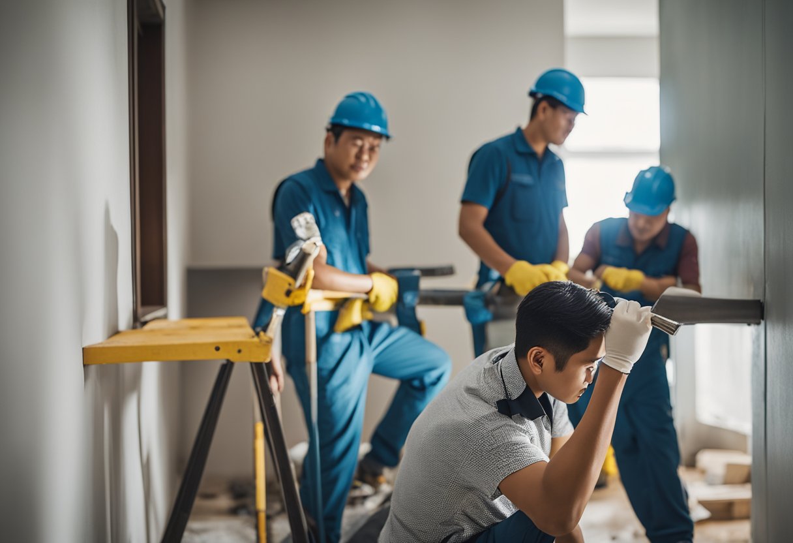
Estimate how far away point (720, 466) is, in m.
3.332
